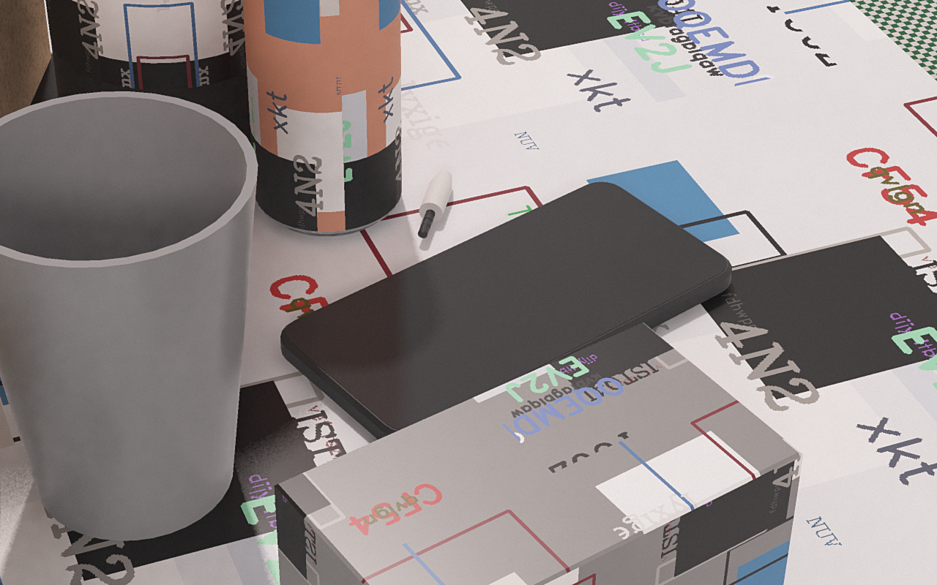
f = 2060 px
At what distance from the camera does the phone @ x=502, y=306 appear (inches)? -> 27.0 inches
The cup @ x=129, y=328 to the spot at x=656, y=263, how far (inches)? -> 8.7 inches
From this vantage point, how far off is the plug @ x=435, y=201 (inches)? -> 28.8 inches
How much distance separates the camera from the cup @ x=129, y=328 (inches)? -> 21.5 inches
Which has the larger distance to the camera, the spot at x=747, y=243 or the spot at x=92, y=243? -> the spot at x=747, y=243
